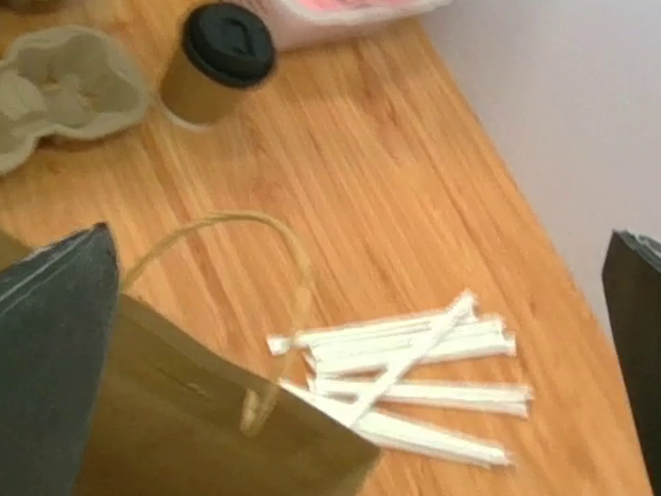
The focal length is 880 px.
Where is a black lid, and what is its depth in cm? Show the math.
Pixel: (228, 43)
Endpoints: (186, 20), (272, 67)
Apparent size = sqrt((272 - 186)^2 + (67 - 20)^2) = 98 px
Real size ≈ 8.0 cm
Depth = focal length * real size / apparent size = 880 * 8.0 / 98 = 71.8 cm
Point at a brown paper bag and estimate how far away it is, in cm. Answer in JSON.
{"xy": [221, 473], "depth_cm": 44.1}
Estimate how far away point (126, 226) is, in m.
0.694
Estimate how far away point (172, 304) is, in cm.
67.8
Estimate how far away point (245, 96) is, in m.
0.842
